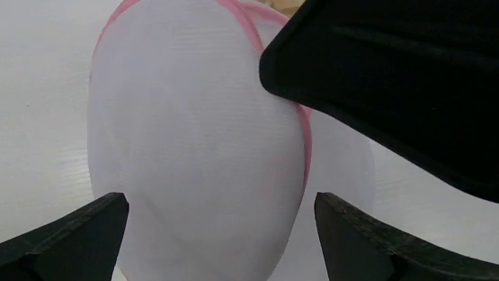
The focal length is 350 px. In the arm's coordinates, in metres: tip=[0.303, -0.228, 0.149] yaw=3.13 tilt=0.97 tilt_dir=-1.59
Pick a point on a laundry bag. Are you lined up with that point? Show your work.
Laundry bag: at (206, 152)
Spot straight below the gripper: (219, 200)
Error right in the image ≈ -0.004 m
Error up in the image ≈ 0.019 m
Image right, in the arm's axes = (cos(yaw), sin(yaw)) = (cos(3.13), sin(3.13)) = (-1.000, 0.012)
Image up, in the arm's axes = (-sin(yaw), cos(yaw)) = (-0.012, -1.000)
Move = error right * image right + error up * image up = -0.004 * (-1.000, 0.012) + 0.019 * (-0.012, -1.000) = (0.004, -0.019) m
New position = tip + move = (0.303, -0.228) + (0.004, -0.019) = (0.307, -0.247) m
Distance to move = sqrt(0.004^2 + (-0.019)^2) = 0.019 m
Lined up (within 0.02 m)? 0.019 < 0.02, so yes
